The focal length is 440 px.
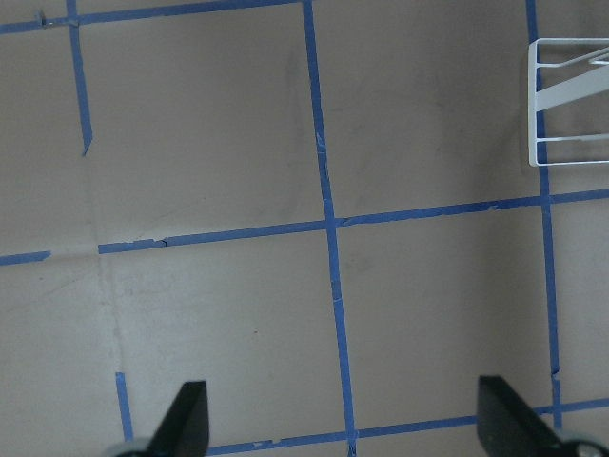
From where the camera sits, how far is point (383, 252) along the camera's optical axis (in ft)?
1.581

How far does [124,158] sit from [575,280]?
50.8cm

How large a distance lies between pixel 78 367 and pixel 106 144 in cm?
24.4

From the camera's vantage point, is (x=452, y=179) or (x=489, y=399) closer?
(x=489, y=399)

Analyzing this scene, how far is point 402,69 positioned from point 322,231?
0.191 m

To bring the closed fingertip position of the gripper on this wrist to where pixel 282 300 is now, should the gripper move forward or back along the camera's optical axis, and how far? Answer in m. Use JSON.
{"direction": "forward", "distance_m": 0.323}

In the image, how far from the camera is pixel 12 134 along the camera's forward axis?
0.461m

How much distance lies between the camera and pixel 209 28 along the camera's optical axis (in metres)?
0.459

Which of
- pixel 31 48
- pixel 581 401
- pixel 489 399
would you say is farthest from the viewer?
pixel 581 401

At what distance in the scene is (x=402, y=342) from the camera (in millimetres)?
490

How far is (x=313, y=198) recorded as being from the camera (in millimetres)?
475

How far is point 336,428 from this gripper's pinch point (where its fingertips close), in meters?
0.375

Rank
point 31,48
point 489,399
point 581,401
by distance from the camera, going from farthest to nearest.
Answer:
1. point 581,401
2. point 31,48
3. point 489,399

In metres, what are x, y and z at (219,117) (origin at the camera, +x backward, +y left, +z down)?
(-0.466, 0.092, -0.117)

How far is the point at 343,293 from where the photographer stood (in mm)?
484

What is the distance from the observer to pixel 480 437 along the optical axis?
0.144 m

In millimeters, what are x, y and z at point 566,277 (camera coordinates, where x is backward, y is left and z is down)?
(-490, -288, 54)

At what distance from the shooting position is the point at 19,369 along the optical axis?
0.480 metres

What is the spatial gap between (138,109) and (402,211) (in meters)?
0.300

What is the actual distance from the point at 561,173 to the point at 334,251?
262 mm

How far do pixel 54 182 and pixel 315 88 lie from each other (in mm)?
292

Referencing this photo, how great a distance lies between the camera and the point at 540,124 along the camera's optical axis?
475 mm

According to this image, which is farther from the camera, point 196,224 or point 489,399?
point 196,224

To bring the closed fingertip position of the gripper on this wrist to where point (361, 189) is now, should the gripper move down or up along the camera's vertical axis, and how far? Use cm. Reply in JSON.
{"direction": "up", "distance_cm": 9.9}

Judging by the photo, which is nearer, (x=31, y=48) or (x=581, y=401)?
(x=31, y=48)

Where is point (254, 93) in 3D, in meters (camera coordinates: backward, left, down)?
(-0.465, 0.055, -0.142)

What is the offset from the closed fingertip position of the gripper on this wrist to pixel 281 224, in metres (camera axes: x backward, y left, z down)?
(-0.316, 0.039, -0.062)
